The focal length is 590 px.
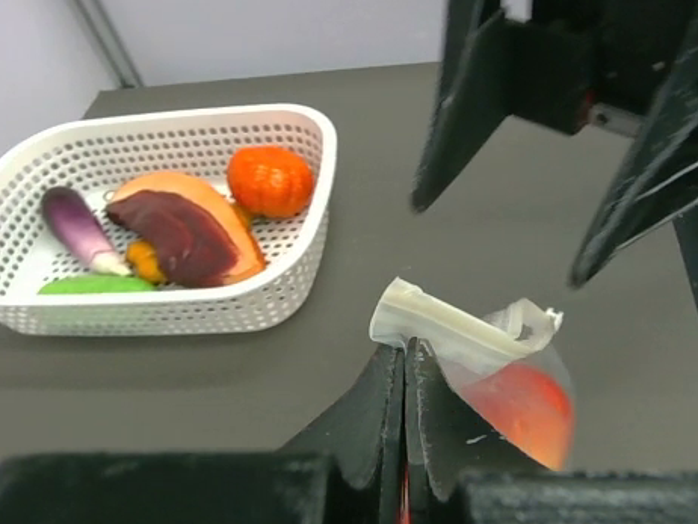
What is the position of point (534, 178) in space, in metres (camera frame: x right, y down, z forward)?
(0.186, -0.083, 0.580)

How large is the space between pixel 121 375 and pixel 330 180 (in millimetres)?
247

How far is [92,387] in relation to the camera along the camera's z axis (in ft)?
1.72

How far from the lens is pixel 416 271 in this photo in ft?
1.75

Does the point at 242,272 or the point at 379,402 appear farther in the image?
the point at 242,272

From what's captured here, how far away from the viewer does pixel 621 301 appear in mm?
468

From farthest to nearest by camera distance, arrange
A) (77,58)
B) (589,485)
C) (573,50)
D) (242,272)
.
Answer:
(77,58), (242,272), (573,50), (589,485)

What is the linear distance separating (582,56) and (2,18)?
0.71 m

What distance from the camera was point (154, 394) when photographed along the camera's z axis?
504 mm

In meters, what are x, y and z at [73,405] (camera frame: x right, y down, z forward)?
(-0.232, 0.122, 0.514)

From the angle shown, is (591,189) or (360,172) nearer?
(591,189)

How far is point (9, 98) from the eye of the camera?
28.27 inches

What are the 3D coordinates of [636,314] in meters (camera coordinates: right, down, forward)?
(0.233, 0.043, 0.457)

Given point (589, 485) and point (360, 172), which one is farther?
point (360, 172)

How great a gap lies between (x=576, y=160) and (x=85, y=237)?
1.609 feet

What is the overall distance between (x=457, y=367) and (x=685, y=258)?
430 millimetres

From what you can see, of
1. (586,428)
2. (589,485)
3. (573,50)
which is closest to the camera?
(589,485)

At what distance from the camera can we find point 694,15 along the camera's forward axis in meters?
0.18

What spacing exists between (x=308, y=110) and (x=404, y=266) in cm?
17.8

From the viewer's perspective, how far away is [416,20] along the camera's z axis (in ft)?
2.54

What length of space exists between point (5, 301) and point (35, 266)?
15.2 centimetres

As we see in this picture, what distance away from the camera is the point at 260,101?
0.77m

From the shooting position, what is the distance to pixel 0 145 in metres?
0.70
